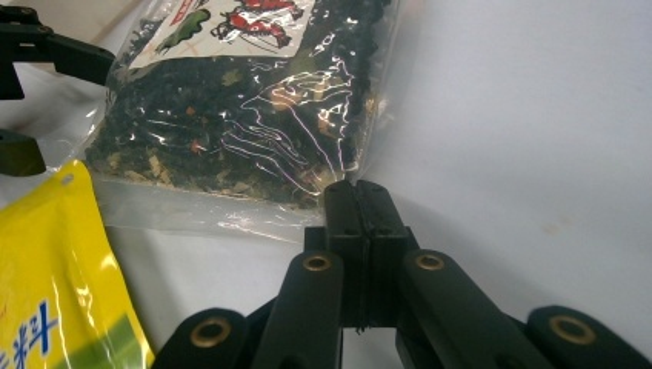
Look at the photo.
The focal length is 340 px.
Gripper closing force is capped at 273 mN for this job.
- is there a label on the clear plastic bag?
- Yes, near the top.
- Estimate depth: the bag at (x=248, y=116). Report lengths in inches.
- 4.9 inches
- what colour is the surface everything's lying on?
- It's a white or pale grey surface.
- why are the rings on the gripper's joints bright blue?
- They aren't blue, they're a brass or bronze colour.
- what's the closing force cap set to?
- 273 mN.
